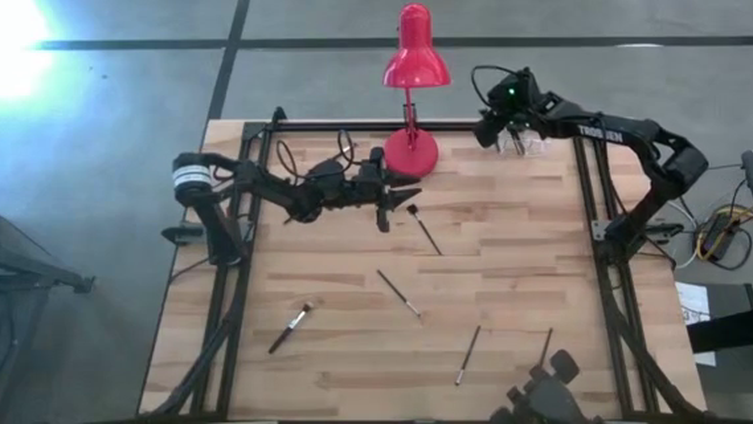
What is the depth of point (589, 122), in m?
0.788
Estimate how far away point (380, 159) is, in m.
0.920
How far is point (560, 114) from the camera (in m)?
0.835
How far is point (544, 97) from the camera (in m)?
0.883
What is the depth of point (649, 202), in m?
0.786
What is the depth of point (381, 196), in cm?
88.8
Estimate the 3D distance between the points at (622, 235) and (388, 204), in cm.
50.2
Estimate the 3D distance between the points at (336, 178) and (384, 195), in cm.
11.6
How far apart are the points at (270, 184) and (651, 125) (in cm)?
68.0
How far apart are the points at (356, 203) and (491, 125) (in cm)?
36.4
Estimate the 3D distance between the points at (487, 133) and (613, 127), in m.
0.302
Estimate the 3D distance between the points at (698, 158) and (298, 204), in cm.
72.7
